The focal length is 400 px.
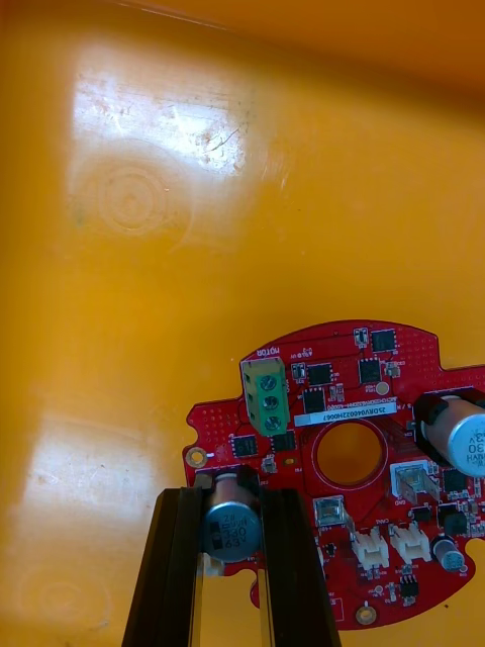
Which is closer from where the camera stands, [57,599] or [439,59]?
[439,59]

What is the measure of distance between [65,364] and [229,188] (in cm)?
8.1

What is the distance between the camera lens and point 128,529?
14.7 cm

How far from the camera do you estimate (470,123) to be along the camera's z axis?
11.9 cm

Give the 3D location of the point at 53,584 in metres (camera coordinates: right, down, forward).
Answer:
(-0.070, 0.105, 0.152)

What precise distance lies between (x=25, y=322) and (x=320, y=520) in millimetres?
117

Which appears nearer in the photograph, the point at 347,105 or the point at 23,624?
the point at 347,105

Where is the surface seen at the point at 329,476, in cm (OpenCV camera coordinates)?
(3.1, 5.2, 12.7)

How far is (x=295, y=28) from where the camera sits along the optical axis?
0.379 feet

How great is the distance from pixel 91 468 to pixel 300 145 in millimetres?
132

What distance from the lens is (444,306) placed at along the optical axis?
13.0 centimetres

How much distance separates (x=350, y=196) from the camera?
124mm

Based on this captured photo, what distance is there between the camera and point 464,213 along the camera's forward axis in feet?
0.408

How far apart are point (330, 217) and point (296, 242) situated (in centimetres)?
1.3

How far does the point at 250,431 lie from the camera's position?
0.126m

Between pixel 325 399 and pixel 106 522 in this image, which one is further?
pixel 106 522

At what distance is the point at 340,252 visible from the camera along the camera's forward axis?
0.127 m

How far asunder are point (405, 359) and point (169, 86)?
11.1cm

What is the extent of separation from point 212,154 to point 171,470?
0.357ft

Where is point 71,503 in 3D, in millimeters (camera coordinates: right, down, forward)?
(-60, 70, 146)

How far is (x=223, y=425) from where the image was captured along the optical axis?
12.8 cm
